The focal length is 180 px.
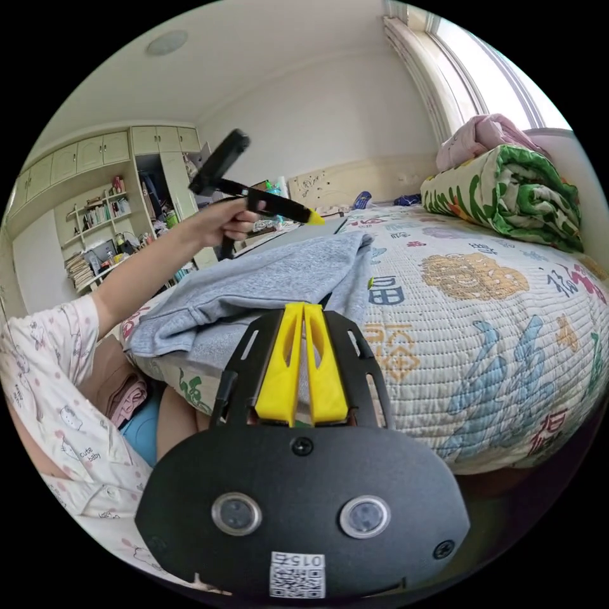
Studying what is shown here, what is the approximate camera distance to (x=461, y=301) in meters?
0.201

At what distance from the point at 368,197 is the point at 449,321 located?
8.784 ft

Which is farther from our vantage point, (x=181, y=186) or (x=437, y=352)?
(x=181, y=186)

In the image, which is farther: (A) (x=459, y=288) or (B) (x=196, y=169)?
(B) (x=196, y=169)

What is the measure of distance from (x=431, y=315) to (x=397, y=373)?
9.9 cm

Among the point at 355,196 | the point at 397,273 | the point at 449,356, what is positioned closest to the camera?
the point at 449,356

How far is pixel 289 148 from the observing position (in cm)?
220.8

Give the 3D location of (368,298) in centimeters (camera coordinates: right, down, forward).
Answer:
(10.5, -1.8, 27.1)

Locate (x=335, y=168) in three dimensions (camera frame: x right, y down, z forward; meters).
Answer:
(0.495, -2.117, 2.186)

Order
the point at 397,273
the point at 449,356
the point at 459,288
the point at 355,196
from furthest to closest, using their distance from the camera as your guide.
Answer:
the point at 355,196
the point at 397,273
the point at 459,288
the point at 449,356

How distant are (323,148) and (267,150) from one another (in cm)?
96.8

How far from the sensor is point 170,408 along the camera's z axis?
37.1 centimetres

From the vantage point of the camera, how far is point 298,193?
254.1cm

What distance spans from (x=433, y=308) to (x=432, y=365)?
0.090 metres

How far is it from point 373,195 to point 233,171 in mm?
2555

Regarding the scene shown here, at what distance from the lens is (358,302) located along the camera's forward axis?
234mm

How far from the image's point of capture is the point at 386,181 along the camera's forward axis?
2049 mm

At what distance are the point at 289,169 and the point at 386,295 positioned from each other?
3134mm

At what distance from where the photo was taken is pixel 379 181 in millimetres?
2079

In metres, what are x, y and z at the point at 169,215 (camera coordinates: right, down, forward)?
(-2.324, -1.647, 2.369)

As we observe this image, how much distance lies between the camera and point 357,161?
6.667 feet

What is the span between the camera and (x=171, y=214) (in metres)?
2.373

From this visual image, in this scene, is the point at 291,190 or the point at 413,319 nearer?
the point at 413,319
